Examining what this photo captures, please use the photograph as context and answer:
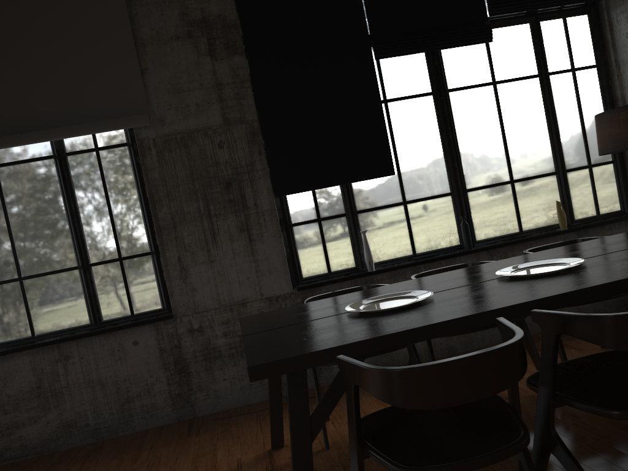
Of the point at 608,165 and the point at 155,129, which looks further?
the point at 608,165

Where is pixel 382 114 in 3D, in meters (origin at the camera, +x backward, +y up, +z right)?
(-5.36, 1.36, 0.67)

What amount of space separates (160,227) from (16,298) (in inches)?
56.5

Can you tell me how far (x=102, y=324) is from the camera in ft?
16.6

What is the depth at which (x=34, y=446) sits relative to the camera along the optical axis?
4890 millimetres

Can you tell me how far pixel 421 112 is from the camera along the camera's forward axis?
5.51 metres

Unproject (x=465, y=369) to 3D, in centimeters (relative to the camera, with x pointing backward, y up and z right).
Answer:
(-192, -41, 54)

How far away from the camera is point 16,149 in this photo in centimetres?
492

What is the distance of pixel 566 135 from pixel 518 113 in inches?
23.5

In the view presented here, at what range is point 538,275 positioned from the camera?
10.6 ft

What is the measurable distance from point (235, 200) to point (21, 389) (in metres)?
2.56

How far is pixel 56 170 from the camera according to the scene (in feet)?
16.3

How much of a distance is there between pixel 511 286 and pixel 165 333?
3.25 meters

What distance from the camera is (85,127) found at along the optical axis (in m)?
4.77

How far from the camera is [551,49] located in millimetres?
5720

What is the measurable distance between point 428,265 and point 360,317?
2619 millimetres

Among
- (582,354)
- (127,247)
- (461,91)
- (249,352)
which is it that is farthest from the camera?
(461,91)

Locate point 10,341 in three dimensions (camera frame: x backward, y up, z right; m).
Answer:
(-4.93, -0.81, -2.75)

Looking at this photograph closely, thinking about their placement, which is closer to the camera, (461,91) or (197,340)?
(197,340)

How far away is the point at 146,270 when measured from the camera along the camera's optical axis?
5114 millimetres

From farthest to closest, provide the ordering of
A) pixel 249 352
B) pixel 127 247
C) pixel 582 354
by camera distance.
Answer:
pixel 127 247 → pixel 582 354 → pixel 249 352

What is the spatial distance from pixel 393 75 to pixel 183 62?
205 centimetres

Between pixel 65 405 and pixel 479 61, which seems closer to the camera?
pixel 65 405
